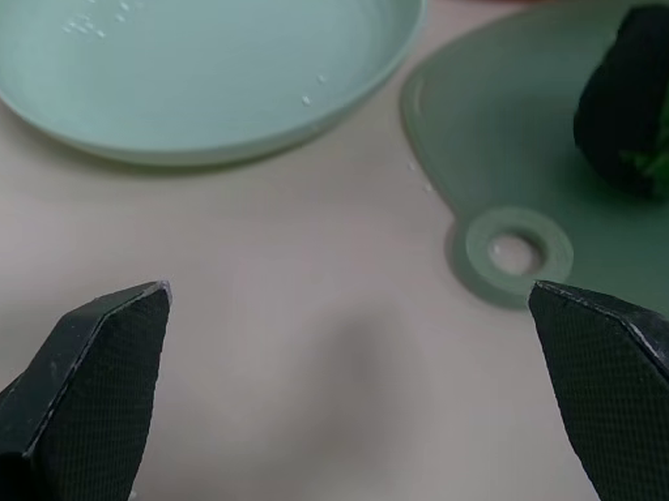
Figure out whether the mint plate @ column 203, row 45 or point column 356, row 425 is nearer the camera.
Point column 356, row 425, by the look of it.

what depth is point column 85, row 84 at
Roughly 21.5 centimetres.

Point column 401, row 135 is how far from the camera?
I'd estimate 20.7 centimetres.

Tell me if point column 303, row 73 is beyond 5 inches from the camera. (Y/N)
Y

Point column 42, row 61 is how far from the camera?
Roughly 21.7 centimetres from the viewpoint.

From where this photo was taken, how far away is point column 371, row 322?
Somewhere near 16.2 centimetres.

